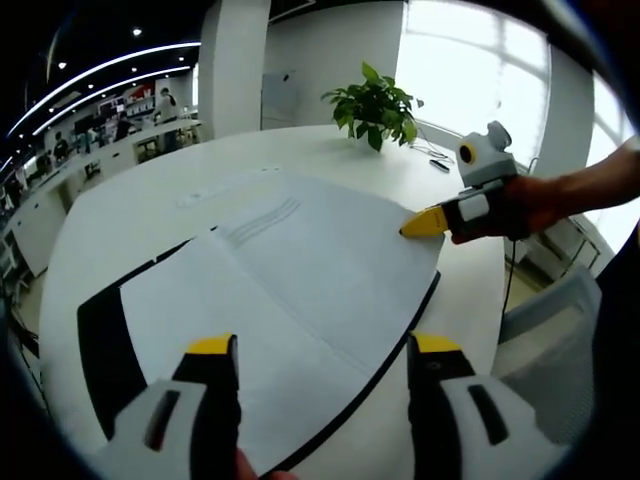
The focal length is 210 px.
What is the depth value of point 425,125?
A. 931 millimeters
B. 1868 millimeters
B. 1868 millimeters
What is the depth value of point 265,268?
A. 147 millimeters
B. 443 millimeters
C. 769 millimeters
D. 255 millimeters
D. 255 millimeters
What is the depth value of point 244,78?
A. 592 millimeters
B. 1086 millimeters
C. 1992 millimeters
C. 1992 millimeters
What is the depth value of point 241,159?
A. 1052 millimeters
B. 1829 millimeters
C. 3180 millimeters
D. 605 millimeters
D. 605 millimeters
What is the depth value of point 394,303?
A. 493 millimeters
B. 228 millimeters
B. 228 millimeters
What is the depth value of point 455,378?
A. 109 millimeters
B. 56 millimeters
B. 56 millimeters
